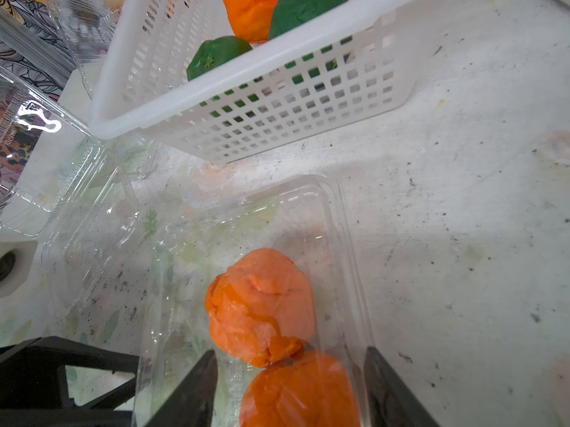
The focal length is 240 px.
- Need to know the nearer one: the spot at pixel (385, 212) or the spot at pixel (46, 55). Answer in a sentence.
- Of the spot at pixel (46, 55) and the spot at pixel (385, 212), the one nearer the lens is the spot at pixel (385, 212).
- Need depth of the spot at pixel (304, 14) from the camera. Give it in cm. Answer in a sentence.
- The estimated depth of the spot at pixel (304, 14) from the camera is 17.9 centimetres.
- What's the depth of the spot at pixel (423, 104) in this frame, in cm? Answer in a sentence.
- The spot at pixel (423, 104) appears at a camera distance of 19.0 centimetres.
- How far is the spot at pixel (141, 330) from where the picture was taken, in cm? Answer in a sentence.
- The camera sees the spot at pixel (141, 330) at a depth of 22.7 centimetres.
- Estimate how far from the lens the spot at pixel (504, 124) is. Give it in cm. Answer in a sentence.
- The spot at pixel (504, 124) sits 16.1 centimetres from the camera.
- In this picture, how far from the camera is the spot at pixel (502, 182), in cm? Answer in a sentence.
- Looking through the camera, the spot at pixel (502, 182) is about 14.9 centimetres away.
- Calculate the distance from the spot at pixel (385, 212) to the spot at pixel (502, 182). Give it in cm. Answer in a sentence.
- A straight line from the spot at pixel (385, 212) to the spot at pixel (502, 182) would be 7.1 centimetres long.
